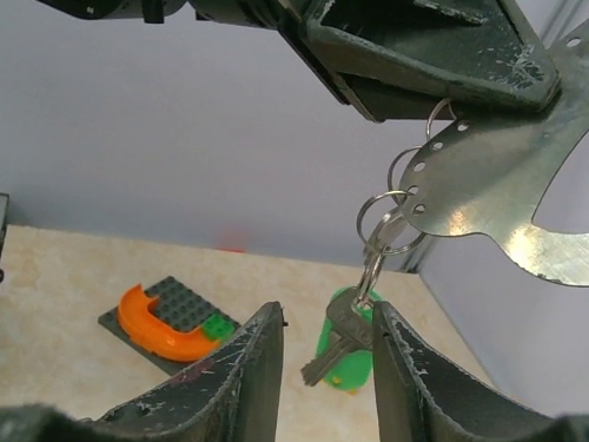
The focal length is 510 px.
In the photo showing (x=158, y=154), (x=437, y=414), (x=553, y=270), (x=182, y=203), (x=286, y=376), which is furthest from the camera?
(x=182, y=203)

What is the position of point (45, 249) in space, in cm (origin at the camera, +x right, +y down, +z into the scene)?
(-32.1, 3.8, 69.0)

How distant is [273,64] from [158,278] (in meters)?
0.34

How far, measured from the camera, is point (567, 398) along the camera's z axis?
70.9 centimetres

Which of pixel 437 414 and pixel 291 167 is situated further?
pixel 291 167

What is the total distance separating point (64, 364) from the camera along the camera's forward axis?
21.86 inches

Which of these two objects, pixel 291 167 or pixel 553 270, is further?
pixel 291 167

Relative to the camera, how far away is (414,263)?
3.436ft

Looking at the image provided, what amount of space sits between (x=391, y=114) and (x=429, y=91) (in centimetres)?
3.5

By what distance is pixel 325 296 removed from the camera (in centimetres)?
82.8

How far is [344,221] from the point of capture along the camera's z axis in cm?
94.6

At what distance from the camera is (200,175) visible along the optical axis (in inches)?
31.85

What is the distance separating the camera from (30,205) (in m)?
0.77

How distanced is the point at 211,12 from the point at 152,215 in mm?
598

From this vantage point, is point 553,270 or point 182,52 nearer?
point 553,270

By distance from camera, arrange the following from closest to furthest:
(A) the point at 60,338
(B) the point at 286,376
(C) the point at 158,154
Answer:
(A) the point at 60,338, (B) the point at 286,376, (C) the point at 158,154

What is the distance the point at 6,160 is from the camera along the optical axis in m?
0.72

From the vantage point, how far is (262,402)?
0.10 m

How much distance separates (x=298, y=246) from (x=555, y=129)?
820 mm

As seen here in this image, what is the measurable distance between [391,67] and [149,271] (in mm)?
621

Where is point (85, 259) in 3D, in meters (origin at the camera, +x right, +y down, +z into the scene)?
(-0.276, 0.053, 0.703)

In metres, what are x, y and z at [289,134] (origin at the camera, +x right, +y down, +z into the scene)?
(-0.006, -0.134, 0.810)
